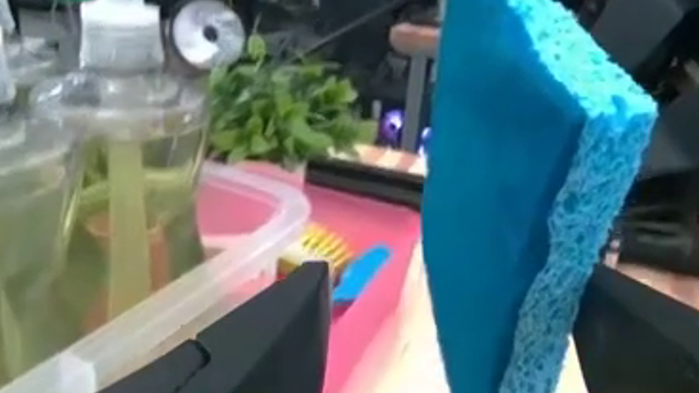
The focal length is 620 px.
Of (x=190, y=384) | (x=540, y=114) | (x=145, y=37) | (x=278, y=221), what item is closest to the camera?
(x=190, y=384)

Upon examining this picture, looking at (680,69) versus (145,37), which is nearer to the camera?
(680,69)

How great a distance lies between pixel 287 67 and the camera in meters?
0.540

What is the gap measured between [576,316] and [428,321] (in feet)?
1.188

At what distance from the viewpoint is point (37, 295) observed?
7.76 inches

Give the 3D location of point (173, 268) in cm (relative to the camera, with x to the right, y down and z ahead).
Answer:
(-6.8, 2.8, 24.8)

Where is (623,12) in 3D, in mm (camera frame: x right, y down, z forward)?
(76, -51, 163)

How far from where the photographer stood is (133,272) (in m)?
0.232

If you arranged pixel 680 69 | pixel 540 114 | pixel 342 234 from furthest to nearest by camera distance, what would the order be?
1. pixel 342 234
2. pixel 680 69
3. pixel 540 114

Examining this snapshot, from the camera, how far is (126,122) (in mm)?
215

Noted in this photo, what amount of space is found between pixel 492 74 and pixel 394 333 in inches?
14.09

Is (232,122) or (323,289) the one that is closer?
(323,289)

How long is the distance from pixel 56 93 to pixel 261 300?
0.474 ft

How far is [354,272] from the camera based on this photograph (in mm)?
465

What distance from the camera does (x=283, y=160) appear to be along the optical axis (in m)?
0.507

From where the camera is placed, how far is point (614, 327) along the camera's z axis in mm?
86

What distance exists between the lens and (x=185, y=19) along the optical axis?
3853 millimetres

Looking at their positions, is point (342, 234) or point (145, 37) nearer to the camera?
point (145, 37)

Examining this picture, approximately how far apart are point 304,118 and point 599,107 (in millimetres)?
477

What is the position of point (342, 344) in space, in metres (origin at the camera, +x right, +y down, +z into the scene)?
(-0.003, 0.085, 0.355)

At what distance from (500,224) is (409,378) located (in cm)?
31.6

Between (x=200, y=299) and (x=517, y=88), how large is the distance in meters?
0.144

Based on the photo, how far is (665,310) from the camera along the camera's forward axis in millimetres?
81
